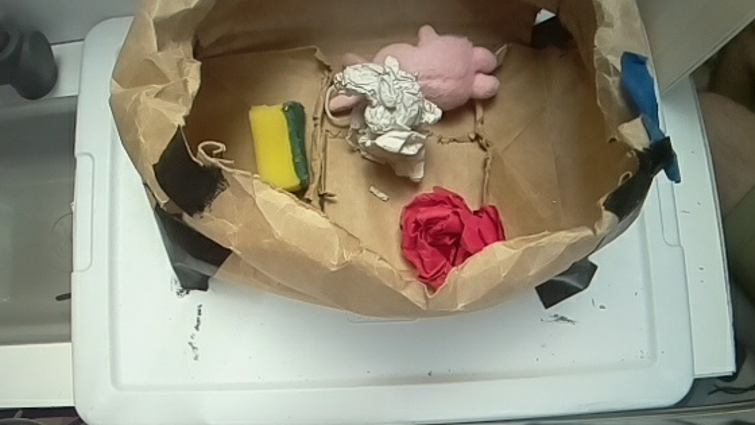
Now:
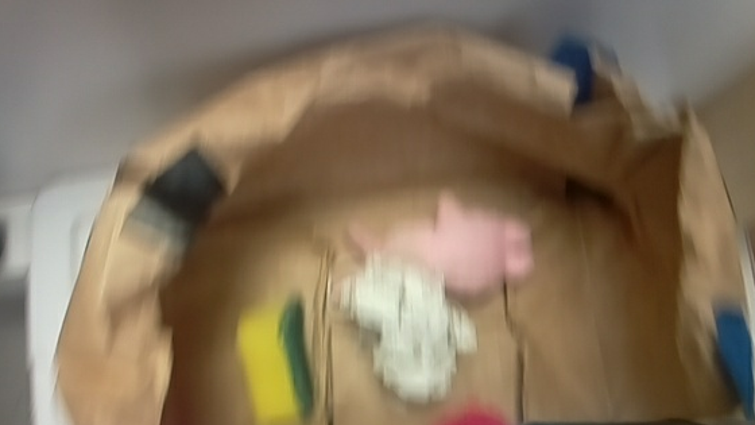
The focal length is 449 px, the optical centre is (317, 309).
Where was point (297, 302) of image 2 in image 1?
[300, 105]
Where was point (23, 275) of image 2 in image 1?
[73, 96]
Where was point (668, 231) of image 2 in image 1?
[590, 17]
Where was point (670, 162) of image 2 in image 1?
out of view
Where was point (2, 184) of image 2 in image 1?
[64, 17]
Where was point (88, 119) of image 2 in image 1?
out of view
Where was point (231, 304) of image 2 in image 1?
[245, 112]
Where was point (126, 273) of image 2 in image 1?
[174, 3]
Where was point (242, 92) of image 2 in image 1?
out of view
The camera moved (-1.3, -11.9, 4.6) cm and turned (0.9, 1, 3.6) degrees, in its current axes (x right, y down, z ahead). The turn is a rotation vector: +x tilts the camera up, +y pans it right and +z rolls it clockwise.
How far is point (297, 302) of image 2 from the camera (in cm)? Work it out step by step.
Same point in image 1: (300, 105)
Lens distortion: small
With the camera's turn undone = (300, 105) rotated by (-0.9, -1, -3.6) degrees = (280, 115)
Disparity in y = 115 − 302 = -187 px
Pixels from centre = 115 − 309 = -194 px
Depth = (focal length × move down − pixels from centre × move ahead) ÷ disparity = (449 × (-11.9) − (-194) × 4.6) ÷ (-187) = (-5343.1 − (-892.4)) ÷ (-187) = -4450.7 ÷ (-187) = 23.8 cm
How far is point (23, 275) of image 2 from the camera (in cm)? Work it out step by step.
Same point in image 1: (73, 96)
Lens distortion: too large to triangulate
Depth ≈ 26.8 cm
